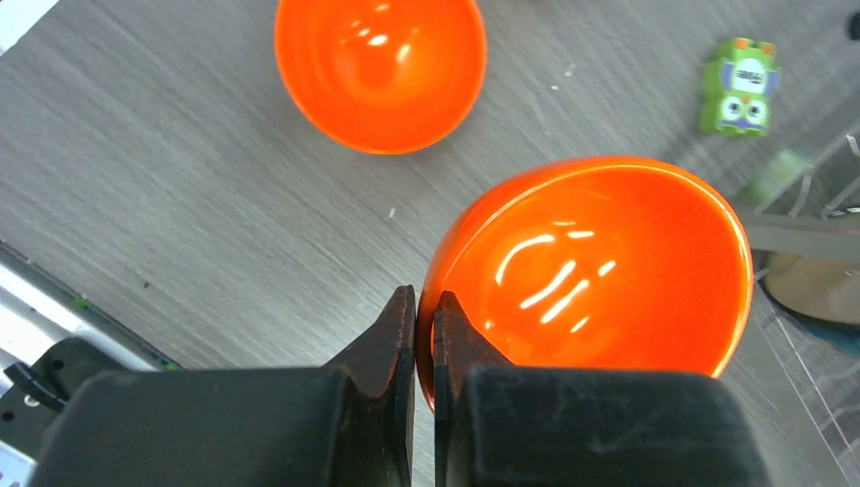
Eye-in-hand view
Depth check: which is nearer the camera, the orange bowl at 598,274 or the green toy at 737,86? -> orange bowl
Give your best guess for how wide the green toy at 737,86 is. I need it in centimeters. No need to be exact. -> 6
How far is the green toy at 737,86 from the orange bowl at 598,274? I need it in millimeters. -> 264
